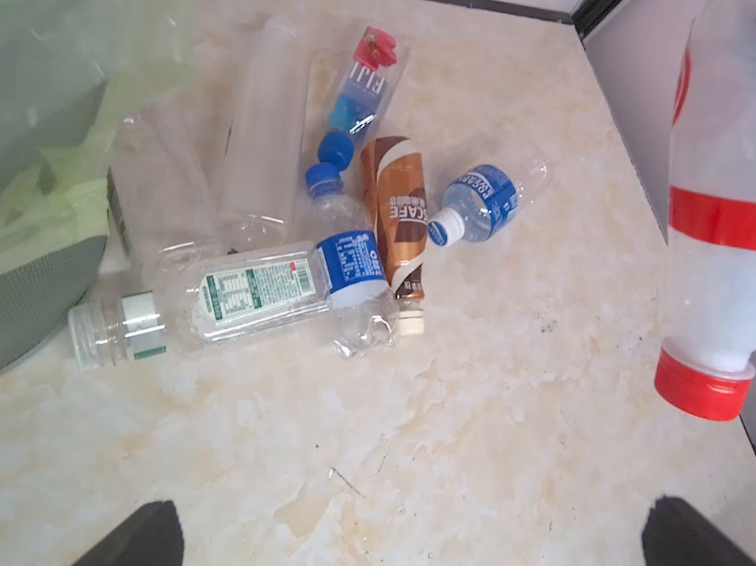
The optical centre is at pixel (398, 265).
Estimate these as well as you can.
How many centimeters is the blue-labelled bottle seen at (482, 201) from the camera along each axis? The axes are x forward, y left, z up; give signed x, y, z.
(46.3, -6.9, 4.2)
